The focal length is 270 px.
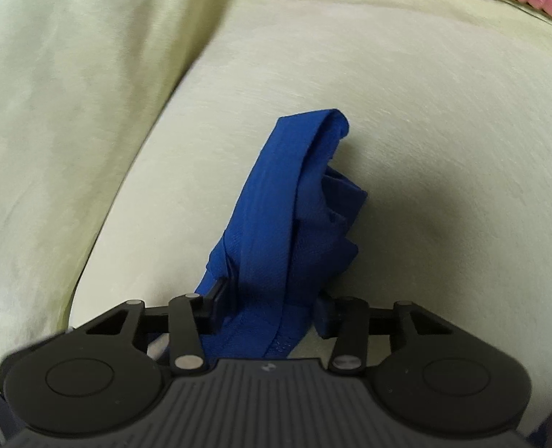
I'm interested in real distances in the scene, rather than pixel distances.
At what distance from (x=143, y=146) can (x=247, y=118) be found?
0.270m

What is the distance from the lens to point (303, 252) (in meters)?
0.122

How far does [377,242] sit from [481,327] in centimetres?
9.9

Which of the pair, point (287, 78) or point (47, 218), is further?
point (47, 218)

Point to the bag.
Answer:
(275, 223)

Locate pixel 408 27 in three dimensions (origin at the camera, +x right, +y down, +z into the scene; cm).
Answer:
(14.2, -20.8, 20.1)

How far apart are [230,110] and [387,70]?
20.3 centimetres

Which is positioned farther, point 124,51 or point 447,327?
point 124,51

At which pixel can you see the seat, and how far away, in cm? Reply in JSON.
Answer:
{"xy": [419, 132], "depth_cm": 17.9}

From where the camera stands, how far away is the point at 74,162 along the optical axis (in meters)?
0.364

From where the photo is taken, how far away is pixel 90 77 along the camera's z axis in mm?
303

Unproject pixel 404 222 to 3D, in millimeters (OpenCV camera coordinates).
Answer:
(90, -2, 173)

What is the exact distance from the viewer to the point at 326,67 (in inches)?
9.89

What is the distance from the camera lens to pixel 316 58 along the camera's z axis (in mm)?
264

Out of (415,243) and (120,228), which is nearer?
(415,243)

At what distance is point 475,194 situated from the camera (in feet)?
0.479

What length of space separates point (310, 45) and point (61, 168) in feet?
1.451

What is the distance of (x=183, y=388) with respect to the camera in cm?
4.9

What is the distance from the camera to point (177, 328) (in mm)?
73
